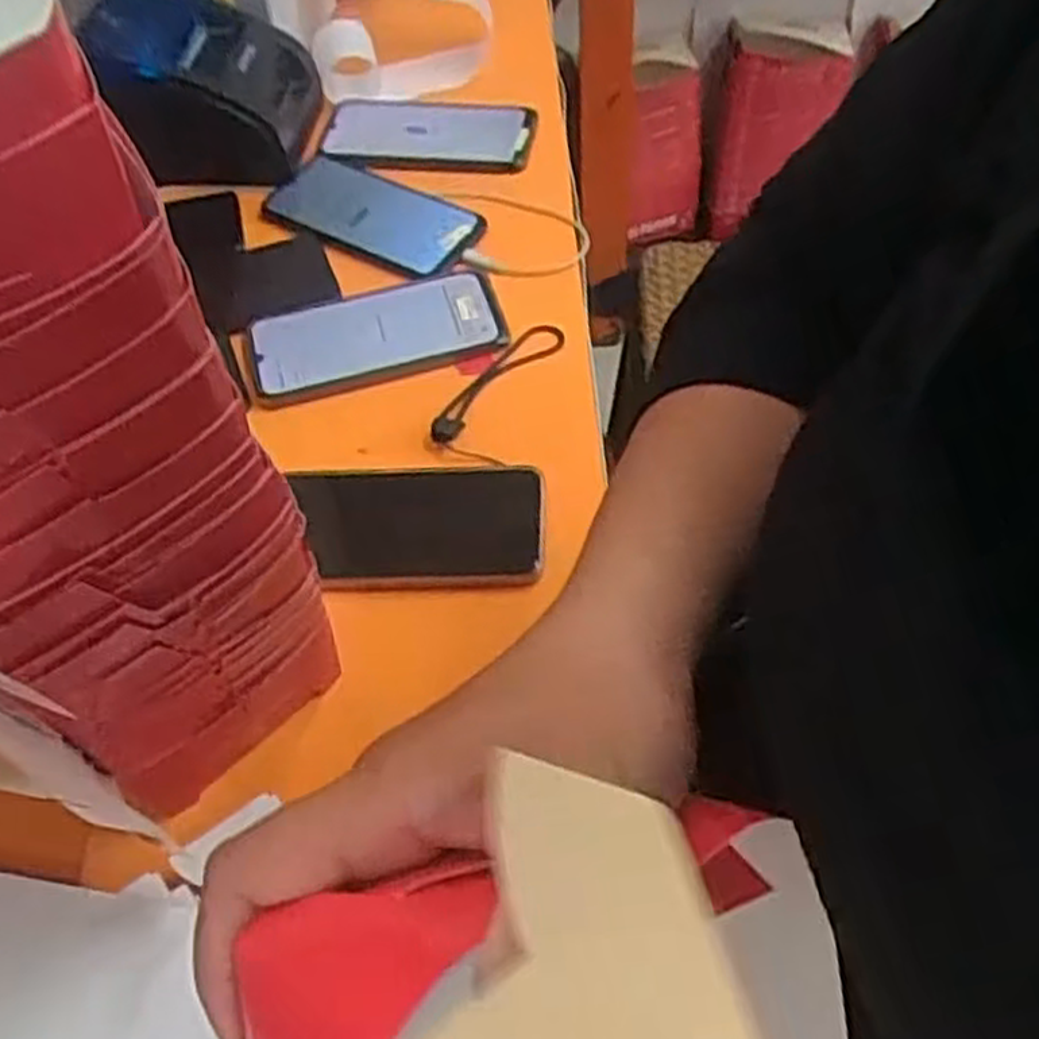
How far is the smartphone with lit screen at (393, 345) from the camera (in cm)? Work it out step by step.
Opposite edges: (252, 368), (498, 307)
Actual span ≈ 17.5 cm
Span in the image = √((498 - 252)² + (368 - 307)²) = 253 px
Focal length ≈ 1020 px
Distance from the camera = focal length × actual span / span in the image = 1020 × 17.5 / 253 = 70.6 cm
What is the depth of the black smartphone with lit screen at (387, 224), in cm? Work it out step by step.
Opposite edges: (285, 183), (462, 254)
Actual span ≈ 14.6 cm
Span in the image = √((462 - 285)² + (254 - 183)²) = 191 px
Distance from the camera = focal length × actual span / span in the image = 1020 × 14.6 / 191 = 78.0 cm
